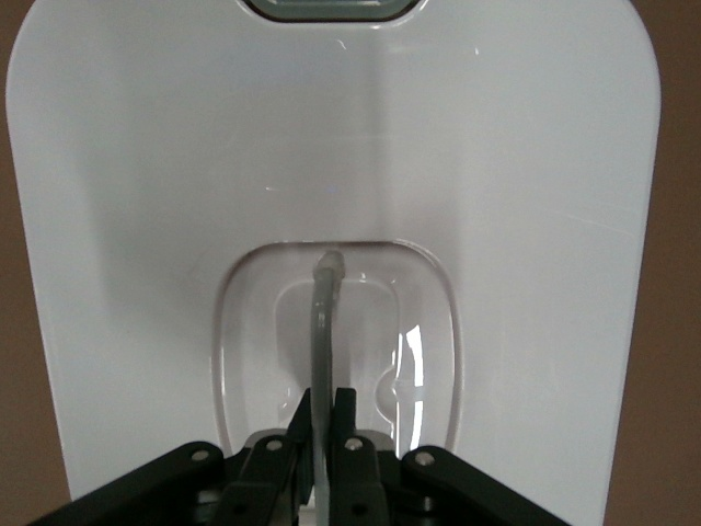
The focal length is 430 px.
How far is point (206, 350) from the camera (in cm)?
17.1
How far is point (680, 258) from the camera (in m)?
0.168
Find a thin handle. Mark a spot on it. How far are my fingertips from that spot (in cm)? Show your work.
Where the fingertips would meet: at (327, 428), depth ≈ 16.4 cm
Thin handle: at (322, 329), depth ≈ 14.9 cm
Ahead = object depth − fingertip depth = 14.9 − 16.4 = -1.5 cm
Right of the fingertips ≈ -0.1 cm
Down from the fingertips ≈ -4.1 cm
Total distance = √(ahead² + right² + down²) = √((-1.5)² + (-0.1)² + (-4.1)²) = 4.4 cm
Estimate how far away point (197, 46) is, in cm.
14.0
